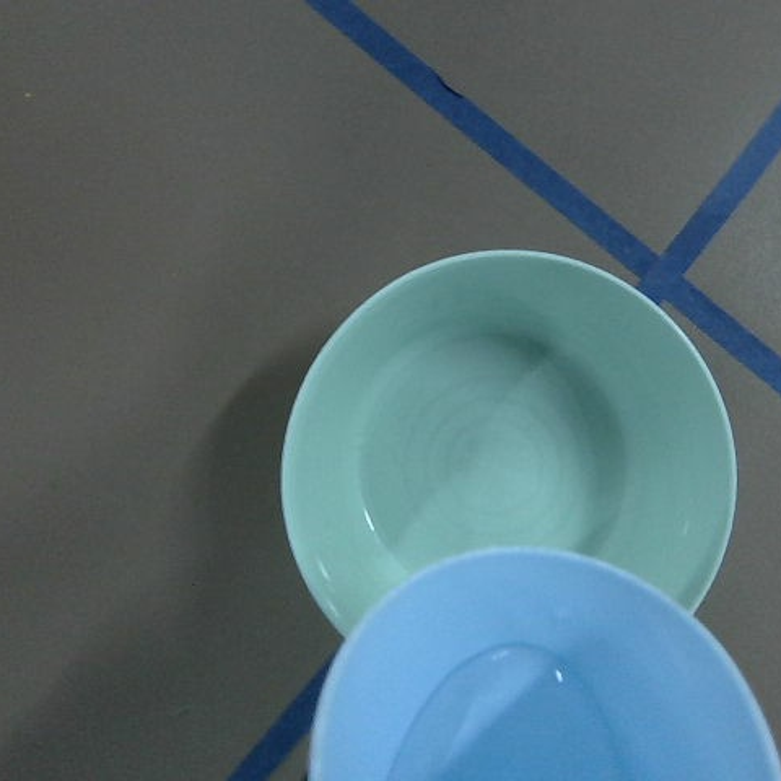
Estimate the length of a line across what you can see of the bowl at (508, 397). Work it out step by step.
Actual size ~ 11.6 cm
Edges: (283, 450), (728, 421)
Size in pixels = sqrt((728 - 283)**2 + (450 - 421)**2) = 446 px
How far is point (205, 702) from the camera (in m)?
0.230
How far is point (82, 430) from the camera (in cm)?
23.4
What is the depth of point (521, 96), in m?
0.247
